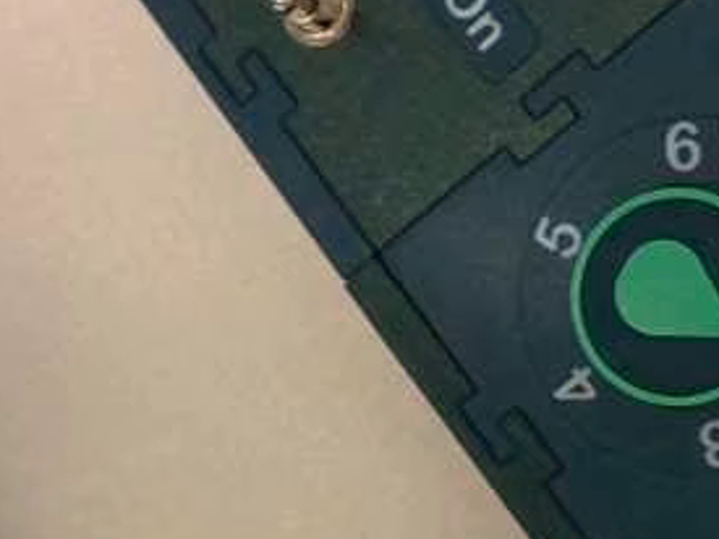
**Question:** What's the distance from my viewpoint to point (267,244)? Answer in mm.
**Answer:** Approximately 378 millimetres.

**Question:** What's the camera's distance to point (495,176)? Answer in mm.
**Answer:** Approximately 249 millimetres.

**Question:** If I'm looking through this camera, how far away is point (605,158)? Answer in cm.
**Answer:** Approximately 23.9 centimetres.

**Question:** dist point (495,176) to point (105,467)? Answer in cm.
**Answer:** Approximately 21.6 centimetres.

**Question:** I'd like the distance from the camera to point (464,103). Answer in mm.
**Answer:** Approximately 253 millimetres.

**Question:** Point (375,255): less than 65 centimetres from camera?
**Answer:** Yes.

